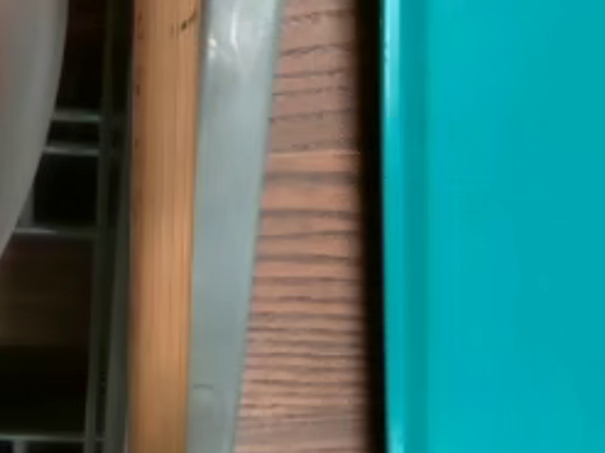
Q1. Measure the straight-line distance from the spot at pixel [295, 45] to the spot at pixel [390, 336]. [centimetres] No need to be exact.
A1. around 8 centimetres

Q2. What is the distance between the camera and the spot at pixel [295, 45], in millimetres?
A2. around 199 millimetres

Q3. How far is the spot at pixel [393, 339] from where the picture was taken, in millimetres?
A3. around 219 millimetres

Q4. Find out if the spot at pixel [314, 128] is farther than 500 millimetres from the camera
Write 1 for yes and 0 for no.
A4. 0

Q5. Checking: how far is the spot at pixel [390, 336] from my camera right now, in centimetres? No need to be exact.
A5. around 22 centimetres

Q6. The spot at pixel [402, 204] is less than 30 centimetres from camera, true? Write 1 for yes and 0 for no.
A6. 1

